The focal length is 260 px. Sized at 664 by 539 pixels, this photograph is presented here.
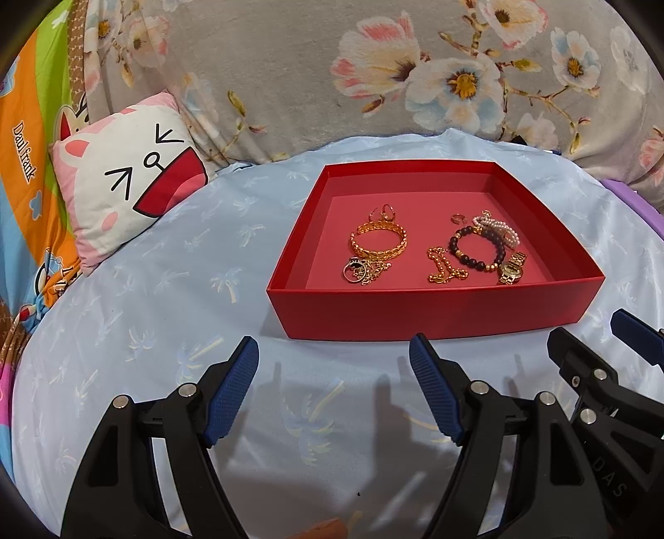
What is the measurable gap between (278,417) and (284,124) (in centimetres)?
54.5

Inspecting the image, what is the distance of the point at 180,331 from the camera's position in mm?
194

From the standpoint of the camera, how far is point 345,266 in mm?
222

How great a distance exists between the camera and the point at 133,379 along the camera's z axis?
6.10 inches

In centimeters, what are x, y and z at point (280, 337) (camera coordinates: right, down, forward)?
(-3.8, 4.9, 17.9)

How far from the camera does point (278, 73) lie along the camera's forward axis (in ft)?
1.295

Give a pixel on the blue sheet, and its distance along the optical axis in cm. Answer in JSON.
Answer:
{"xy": [166, 290], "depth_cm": 24.4}

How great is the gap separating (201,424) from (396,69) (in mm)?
557

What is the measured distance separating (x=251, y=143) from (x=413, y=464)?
0.627m

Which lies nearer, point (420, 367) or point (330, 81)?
point (420, 367)

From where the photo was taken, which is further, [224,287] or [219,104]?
[219,104]

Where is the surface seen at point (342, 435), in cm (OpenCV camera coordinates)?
(0.5, 9.1, 11.9)

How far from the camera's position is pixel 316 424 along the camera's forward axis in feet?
0.414

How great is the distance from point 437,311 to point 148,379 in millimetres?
223

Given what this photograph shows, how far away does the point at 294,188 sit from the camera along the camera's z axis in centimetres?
38.6

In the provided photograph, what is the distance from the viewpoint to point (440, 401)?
7.1 centimetres

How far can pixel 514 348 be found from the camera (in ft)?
0.449

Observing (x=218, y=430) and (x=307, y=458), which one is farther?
(x=307, y=458)

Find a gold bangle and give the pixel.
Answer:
(377, 241)
